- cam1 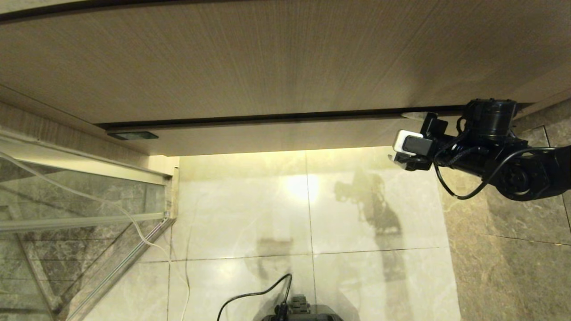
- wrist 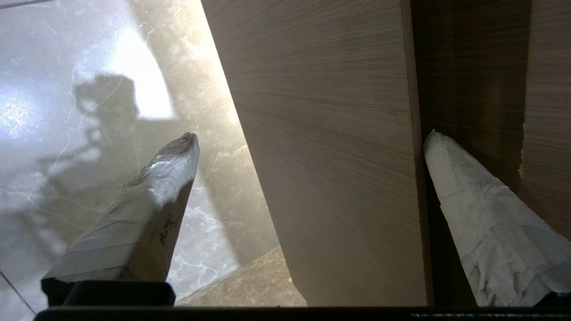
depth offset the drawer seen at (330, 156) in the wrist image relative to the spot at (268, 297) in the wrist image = -47.7 centimeters.
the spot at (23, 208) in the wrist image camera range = 53.2 centimeters.
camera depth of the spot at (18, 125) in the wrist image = 50.5 centimeters.
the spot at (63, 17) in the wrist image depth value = 51.0 centimeters.
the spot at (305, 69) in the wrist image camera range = 17.2 centimeters.
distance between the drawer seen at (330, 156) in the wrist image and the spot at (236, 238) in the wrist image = 62.3 centimeters.
